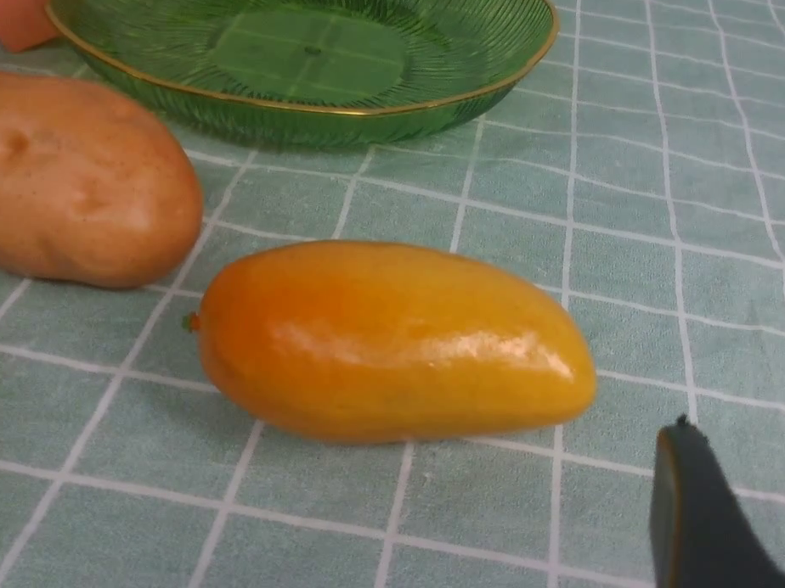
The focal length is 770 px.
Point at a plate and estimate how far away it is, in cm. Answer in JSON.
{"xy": [279, 60], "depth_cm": 40.4}
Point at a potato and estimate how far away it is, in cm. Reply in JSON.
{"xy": [53, 179], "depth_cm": 23.7}
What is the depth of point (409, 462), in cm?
24.0
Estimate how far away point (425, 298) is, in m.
0.21
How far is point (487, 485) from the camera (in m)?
0.24
